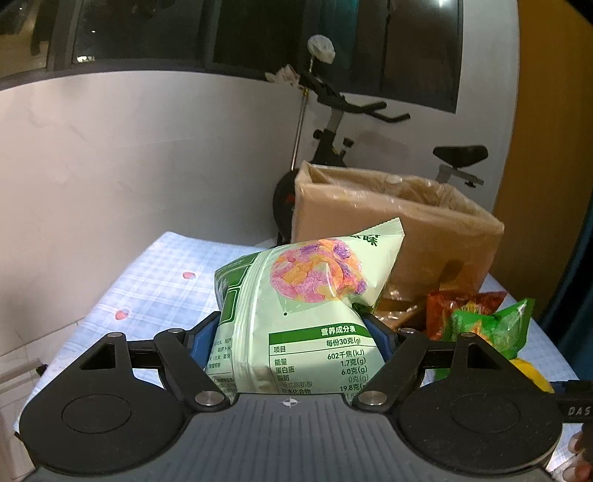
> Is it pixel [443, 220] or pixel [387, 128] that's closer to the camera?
pixel [443, 220]
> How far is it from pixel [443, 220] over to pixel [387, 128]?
roughly 121.6 cm
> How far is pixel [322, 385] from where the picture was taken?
roughly 8.9 cm
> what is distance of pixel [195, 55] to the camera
roughly 105.1 cm
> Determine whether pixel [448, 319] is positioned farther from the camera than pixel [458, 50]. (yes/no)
no
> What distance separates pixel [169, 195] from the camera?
roughly 111.4 cm
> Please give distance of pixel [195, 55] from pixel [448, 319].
roughly 142.7 cm
